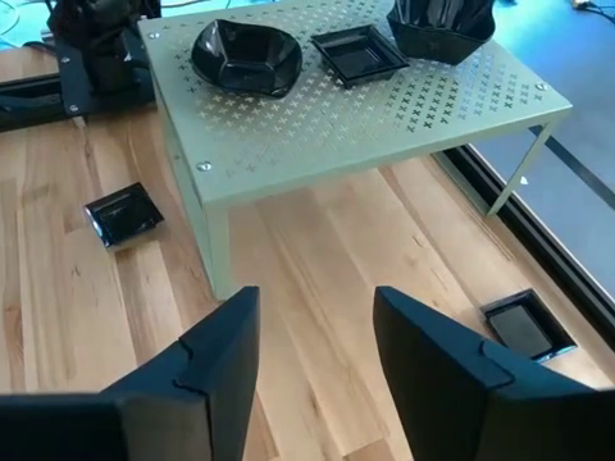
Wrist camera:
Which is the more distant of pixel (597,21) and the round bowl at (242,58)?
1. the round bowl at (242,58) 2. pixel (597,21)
2

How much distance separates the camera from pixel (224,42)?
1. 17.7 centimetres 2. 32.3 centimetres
2

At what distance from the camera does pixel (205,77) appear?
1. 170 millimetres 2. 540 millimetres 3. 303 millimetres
3

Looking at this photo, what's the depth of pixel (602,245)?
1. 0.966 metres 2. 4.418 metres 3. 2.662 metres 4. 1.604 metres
4

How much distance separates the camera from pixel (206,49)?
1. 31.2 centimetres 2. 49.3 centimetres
1

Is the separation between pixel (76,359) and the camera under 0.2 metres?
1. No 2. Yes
1

